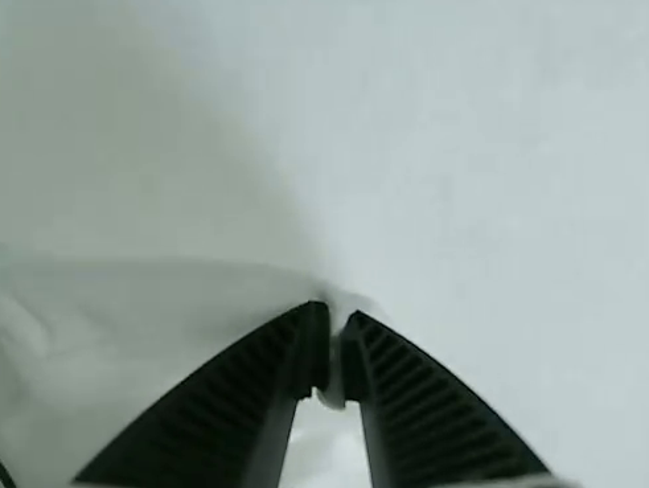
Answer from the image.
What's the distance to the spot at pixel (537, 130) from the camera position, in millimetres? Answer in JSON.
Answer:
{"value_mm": 217}
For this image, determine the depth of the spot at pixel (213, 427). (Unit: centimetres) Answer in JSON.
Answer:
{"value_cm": 9.6}
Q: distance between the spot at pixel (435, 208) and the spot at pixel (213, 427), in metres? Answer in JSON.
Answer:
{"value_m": 0.145}
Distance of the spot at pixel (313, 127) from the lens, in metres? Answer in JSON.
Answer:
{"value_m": 0.221}
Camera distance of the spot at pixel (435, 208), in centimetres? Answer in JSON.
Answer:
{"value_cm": 22.1}
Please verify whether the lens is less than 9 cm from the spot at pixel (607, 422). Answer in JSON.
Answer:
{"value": false}
